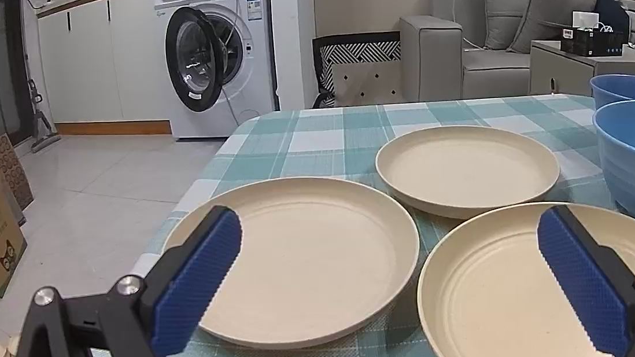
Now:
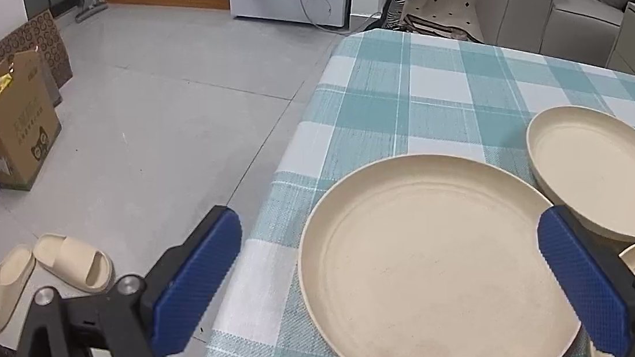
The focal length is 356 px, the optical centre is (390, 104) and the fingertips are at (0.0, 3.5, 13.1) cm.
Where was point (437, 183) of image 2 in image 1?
[291, 203]
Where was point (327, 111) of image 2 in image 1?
[216, 171]
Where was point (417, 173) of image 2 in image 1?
[274, 197]
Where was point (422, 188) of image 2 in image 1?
[279, 208]
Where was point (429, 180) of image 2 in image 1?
[285, 202]
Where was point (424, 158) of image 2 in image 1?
[278, 184]
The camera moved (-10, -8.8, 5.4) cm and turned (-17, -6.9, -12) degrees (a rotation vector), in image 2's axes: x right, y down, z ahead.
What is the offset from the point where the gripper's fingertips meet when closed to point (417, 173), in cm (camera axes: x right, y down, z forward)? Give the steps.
In image 1: (274, 197)
Lens distortion: small
Corrected for the turn = (274, 197) rotated by (17, 6.9, 12) degrees = (317, 69)
Parallax in y = 69 − 173 = -104 px
Pixels from centre = 69 − 104 = -35 px
Depth = (focal length × move down − pixels from centre × move ahead) / parallax = (356 × (-8.8) − (-35) × 5.4) / (-104) = (-3132.8 − (-189)) / (-104) = -2943.8 / (-104) = 28.3 cm
Right of the camera = (x − centre x) × depth / focal length = (417 − 390) × 28.3 / 356 = 2.1 cm
Down from the camera = (y − centre y) × depth / focal length = (173 − 104) × 28.3 / 356 = 5.5 cm
From the fingertips = (right, down, depth) − fingertips = (2.1, 5.5, 28.3) − (0.0, 3.5, 13.1) = (2.1, 2.0, 15.2) cm
Would closing now pinch that exact spot? no
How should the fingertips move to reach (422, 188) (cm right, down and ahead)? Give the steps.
In image 1: (279, 208)
Lens distortion: small
Corrected for the turn = (279, 208) rotated by (17, 6.9, 12) degrees = (320, 80)
Parallax in y = 80 − 188 = -108 px
Pixels from centre = 80 − 104 = -24 px
Depth = (focal length × move down − pixels from centre × move ahead) / parallax = (356 × (-8.8) − (-24) × 5.4) / (-108) = (-3132.8 − (-129.6)) / (-108) = -3003.2 / (-108) = 27.8 cm
Right of the camera ≈ 2.6 cm
Down from the camera ≈ 6.7 cm
From the fingertips = (right, down, depth) − fingertips = (2.6, 6.7, 27.8) − (0.0, 3.5, 13.1) = (2.6, 3.2, 14.7) cm
Would closing now pinch that exact spot? no
